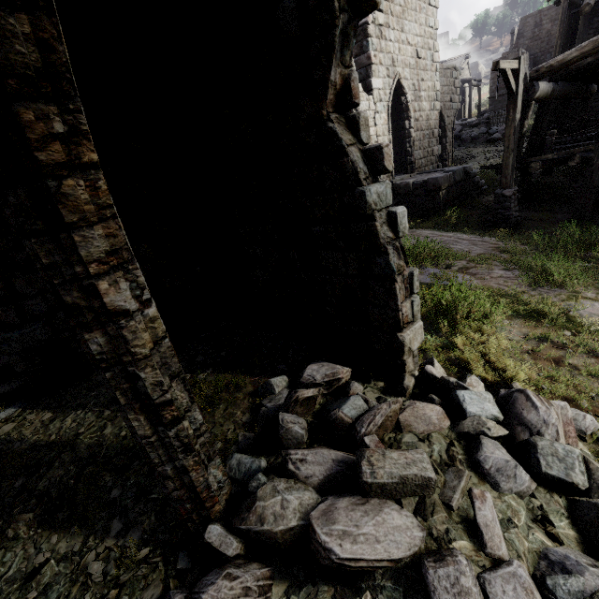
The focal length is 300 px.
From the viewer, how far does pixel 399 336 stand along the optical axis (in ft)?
13.9

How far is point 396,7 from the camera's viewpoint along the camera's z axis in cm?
1191

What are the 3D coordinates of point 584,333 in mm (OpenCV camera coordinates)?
(4728, 567, 4969)

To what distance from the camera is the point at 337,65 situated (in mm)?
3473

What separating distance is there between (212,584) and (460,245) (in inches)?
369

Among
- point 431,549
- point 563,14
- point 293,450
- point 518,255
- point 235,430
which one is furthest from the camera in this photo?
point 563,14

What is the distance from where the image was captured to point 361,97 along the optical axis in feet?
37.3

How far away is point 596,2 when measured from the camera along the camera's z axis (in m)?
17.2

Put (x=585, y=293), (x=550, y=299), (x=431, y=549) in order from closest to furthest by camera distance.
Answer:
(x=431, y=549), (x=550, y=299), (x=585, y=293)

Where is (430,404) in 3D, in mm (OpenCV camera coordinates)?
(1497, 1207, 3434)

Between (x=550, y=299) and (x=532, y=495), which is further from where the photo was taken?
(x=550, y=299)

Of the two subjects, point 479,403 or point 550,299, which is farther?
point 550,299

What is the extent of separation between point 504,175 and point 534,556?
10727mm

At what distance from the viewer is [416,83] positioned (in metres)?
13.7

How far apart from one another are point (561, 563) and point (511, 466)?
679 mm

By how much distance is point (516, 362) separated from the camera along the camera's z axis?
466cm

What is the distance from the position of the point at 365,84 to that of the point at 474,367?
12.0m

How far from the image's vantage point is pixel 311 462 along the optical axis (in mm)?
3035

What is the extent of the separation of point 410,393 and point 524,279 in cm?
442

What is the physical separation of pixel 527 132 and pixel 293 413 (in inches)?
1316

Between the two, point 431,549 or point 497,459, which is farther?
point 497,459

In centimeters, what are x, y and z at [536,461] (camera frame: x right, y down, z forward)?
(224, 153, 282)

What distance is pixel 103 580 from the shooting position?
3000 millimetres
